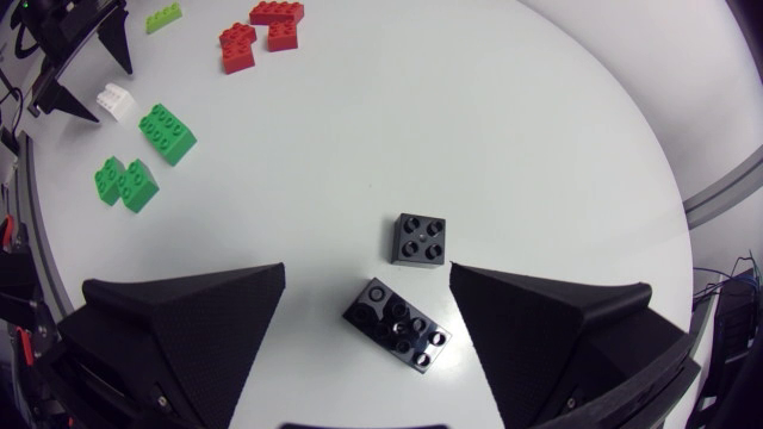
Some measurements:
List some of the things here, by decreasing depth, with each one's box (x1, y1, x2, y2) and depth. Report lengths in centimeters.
red toy brick: [249, 1, 304, 25]; 25.1 cm
red toy brick: [267, 21, 298, 51]; 23.3 cm
red toy brick: [219, 23, 256, 46]; 22.9 cm
red toy brick: [223, 39, 255, 74]; 21.7 cm
green toy brick: [139, 104, 197, 166]; 17.5 cm
black toy brick: [391, 213, 446, 265]; 17.0 cm
black toy brick: [343, 278, 451, 374]; 14.9 cm

